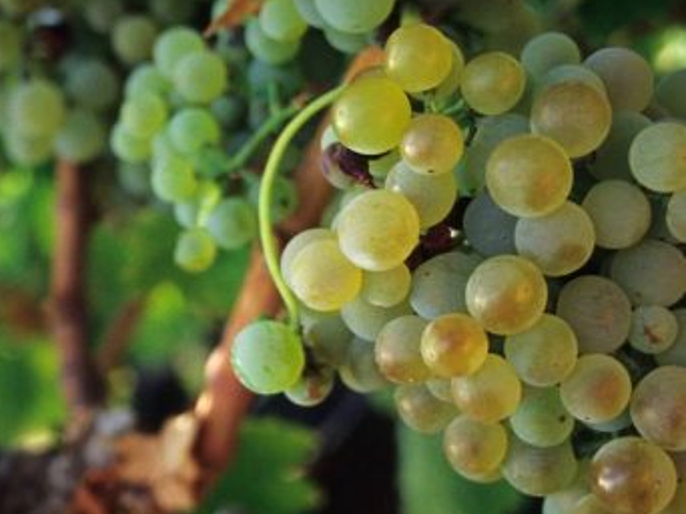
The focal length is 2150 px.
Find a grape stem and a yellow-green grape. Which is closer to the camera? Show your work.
Grape stem: pixel (269, 197), depth ≈ 42.3 cm
Yellow-green grape: pixel (528, 175), depth ≈ 37.5 cm
Comparison: 37.5 < 42.3
Closer: yellow-green grape
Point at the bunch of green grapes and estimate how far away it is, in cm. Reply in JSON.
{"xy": [510, 282], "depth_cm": 37.2}
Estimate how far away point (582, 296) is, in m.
0.385
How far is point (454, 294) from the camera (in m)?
0.383
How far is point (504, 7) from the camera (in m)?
0.423
